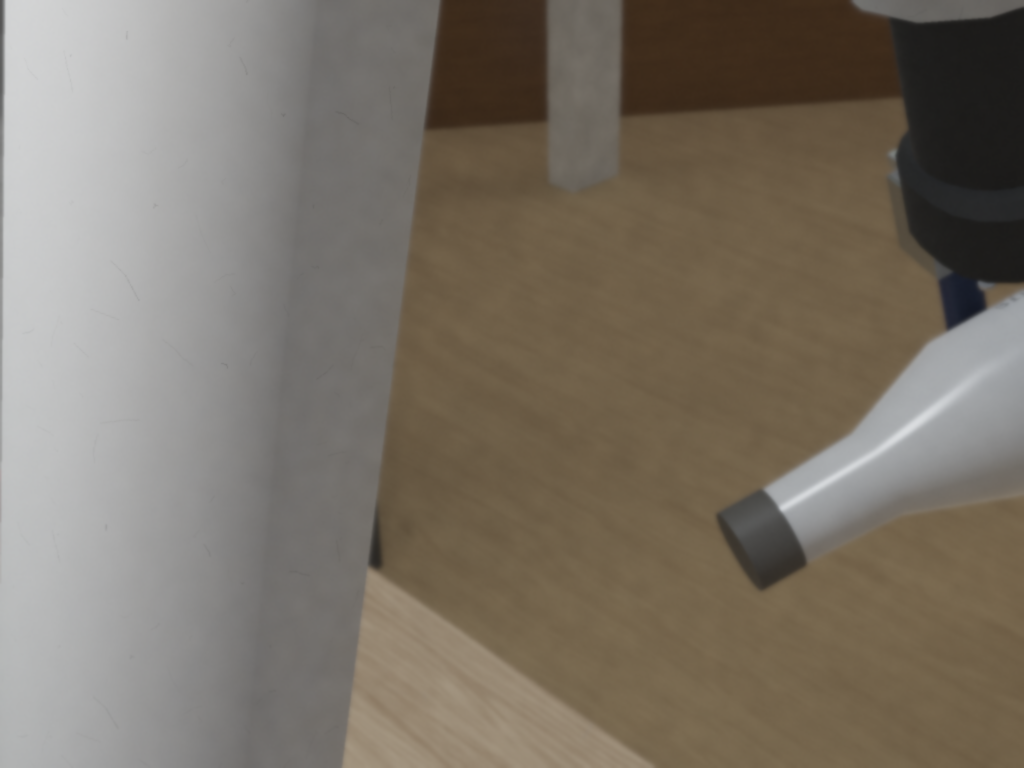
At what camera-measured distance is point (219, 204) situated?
0.237 m

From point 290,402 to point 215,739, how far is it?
74 mm

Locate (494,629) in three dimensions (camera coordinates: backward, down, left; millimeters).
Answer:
(-2130, 367, 26)

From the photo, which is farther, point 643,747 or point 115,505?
point 643,747

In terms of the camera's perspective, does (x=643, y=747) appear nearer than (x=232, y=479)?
No

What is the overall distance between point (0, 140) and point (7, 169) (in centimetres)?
71.0

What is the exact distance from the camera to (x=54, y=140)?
240mm

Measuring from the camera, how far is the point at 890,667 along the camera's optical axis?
6.697 ft

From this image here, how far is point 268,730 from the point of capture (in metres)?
0.289

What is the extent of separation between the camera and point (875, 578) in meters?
2.216

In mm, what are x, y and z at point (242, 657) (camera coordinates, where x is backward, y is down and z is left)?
(-277, 53, 52)

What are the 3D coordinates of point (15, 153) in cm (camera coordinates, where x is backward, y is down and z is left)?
(-25.2, -4.1, 8.8)

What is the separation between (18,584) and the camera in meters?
0.281

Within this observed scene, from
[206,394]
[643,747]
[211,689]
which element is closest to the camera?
[206,394]

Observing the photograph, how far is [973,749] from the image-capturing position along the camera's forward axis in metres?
1.900

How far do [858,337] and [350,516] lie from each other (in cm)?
270.3

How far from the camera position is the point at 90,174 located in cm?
23.7

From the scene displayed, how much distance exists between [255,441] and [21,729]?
88mm

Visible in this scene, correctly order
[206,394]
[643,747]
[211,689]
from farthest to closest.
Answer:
[643,747]
[211,689]
[206,394]

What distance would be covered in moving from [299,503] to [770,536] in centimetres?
23.2

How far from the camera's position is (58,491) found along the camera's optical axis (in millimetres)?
265

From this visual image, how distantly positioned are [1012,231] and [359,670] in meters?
0.392

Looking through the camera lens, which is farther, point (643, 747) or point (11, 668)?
point (643, 747)
